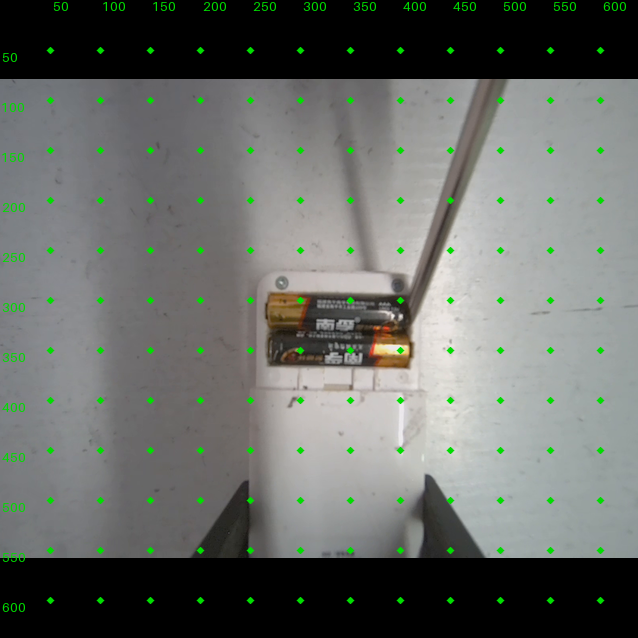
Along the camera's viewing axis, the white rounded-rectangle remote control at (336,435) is 8cm out.
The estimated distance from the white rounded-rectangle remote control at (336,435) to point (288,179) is 8cm.
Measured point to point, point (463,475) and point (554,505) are 3cm apart.
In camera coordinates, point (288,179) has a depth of 10cm.
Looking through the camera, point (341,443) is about 8cm away.
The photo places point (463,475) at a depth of 9cm.
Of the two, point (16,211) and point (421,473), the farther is point (16,211).
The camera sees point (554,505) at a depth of 9cm.
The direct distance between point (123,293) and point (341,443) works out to 9cm.
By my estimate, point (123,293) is 10cm from the camera.
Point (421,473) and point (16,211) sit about 17cm from each other.
